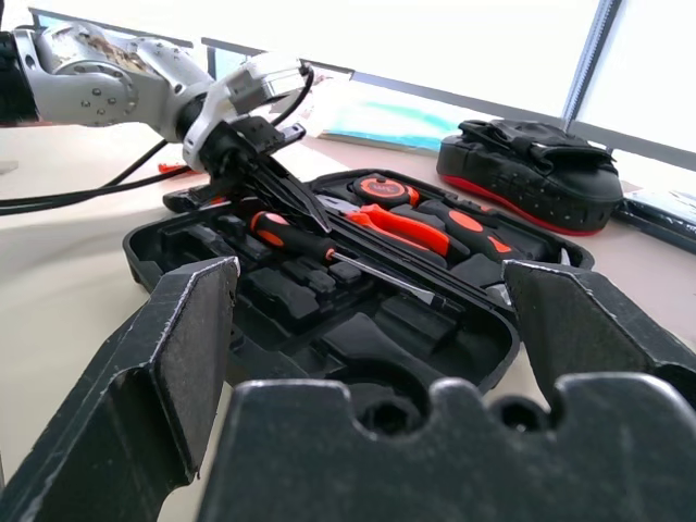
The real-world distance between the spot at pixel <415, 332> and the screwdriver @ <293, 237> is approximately 12.1 cm.
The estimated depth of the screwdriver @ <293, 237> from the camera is 32.4 cm.
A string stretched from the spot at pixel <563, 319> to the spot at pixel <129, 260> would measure 25.4 cm.
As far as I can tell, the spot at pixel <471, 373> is 23.2 cm from the camera.
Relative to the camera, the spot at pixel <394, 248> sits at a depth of 32.1 cm.
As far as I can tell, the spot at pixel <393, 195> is 42.0 cm from the camera.
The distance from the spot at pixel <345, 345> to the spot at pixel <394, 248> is 11.0 cm.
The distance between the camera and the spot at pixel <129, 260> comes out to 26.4 cm.
